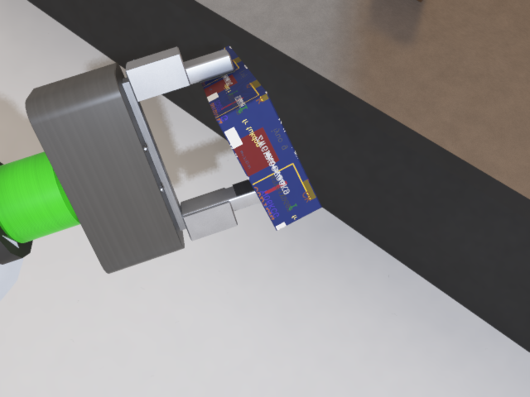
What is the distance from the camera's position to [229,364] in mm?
634

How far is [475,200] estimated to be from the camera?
1.662 feet

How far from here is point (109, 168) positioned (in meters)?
0.39

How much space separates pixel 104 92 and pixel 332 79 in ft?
5.09

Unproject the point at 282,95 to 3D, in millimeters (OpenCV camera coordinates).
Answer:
(20, -115, 608)

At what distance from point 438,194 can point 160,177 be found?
27.9 centimetres

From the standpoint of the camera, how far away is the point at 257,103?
0.33 meters

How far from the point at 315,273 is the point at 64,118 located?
0.41 meters

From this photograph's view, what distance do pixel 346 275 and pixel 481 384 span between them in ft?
0.64

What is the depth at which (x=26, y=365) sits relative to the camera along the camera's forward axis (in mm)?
641

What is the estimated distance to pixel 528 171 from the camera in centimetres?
163.3

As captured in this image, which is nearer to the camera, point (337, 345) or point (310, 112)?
point (310, 112)

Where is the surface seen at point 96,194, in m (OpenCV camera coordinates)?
(-0.121, -0.003, 0.392)

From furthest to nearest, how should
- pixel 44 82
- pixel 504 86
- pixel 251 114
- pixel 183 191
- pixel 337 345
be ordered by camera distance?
1. pixel 504 86
2. pixel 44 82
3. pixel 183 191
4. pixel 337 345
5. pixel 251 114

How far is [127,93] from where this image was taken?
38.7 centimetres

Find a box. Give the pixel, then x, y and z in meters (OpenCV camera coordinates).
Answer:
(261, 144), at (-0.002, -0.034, 0.343)

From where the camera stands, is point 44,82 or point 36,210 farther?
point 44,82

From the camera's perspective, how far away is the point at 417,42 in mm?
1917
